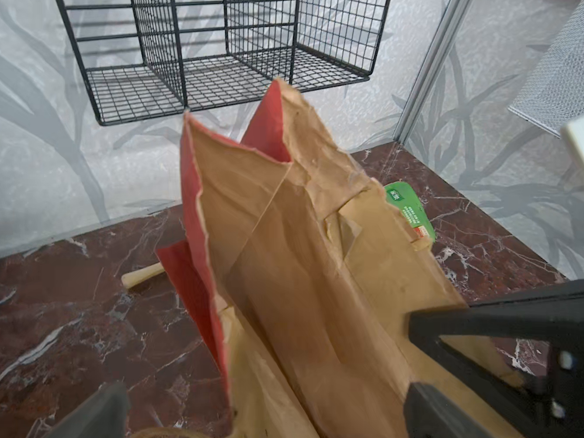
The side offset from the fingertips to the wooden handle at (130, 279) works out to 8.3 inches to the left.
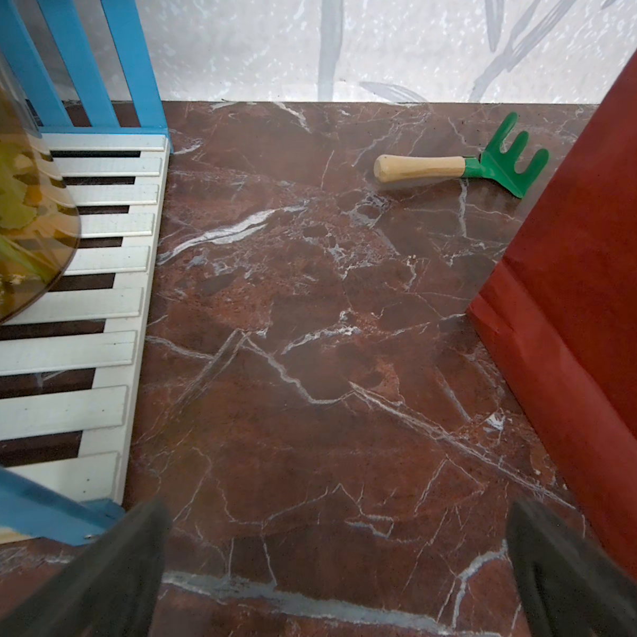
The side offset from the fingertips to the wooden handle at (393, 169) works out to 2.0 inches to the right.
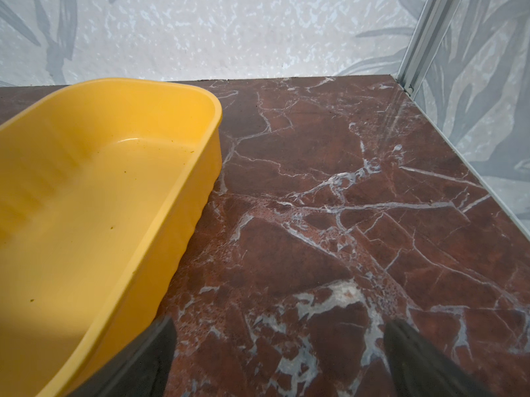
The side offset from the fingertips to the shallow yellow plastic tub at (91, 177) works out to 7.4 inches to the left.
